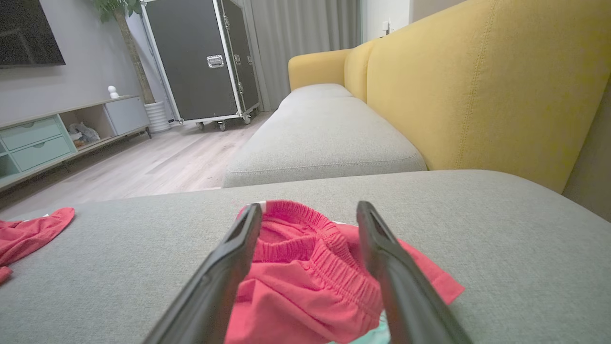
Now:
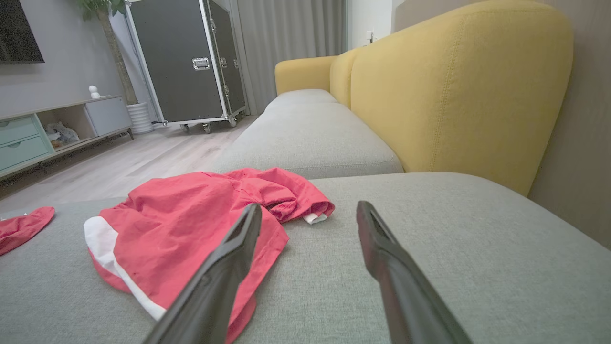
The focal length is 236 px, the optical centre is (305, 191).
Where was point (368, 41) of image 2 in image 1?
[385, 33]
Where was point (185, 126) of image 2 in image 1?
[200, 124]
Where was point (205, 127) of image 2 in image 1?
[220, 125]
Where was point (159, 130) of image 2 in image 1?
[175, 128]
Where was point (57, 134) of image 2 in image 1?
[79, 133]
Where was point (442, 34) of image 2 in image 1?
[471, 21]
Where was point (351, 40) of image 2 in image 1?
[366, 32]
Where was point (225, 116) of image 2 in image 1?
[239, 113]
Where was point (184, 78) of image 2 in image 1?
[199, 76]
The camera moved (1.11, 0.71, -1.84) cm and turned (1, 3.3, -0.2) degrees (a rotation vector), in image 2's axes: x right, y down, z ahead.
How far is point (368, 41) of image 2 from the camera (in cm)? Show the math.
Same point in image 1: (385, 33)
Lens distortion: small
With the camera's turn undone = (385, 33) rotated by (-1, -3.3, 0.2) degrees = (370, 42)
Disparity in x = 370 - 368 = 2 px, too small to triangulate
Depth ≈ 206.9 cm
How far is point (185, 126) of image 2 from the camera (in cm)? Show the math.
Same point in image 1: (200, 124)
Lens distortion: small
With the camera's turn undone = (200, 124) rotated by (-1, -3.3, 0.2) degrees = (184, 126)
Disparity in x = 184 - 185 = -1 px, too small to triangulate
Depth ≈ 290.2 cm
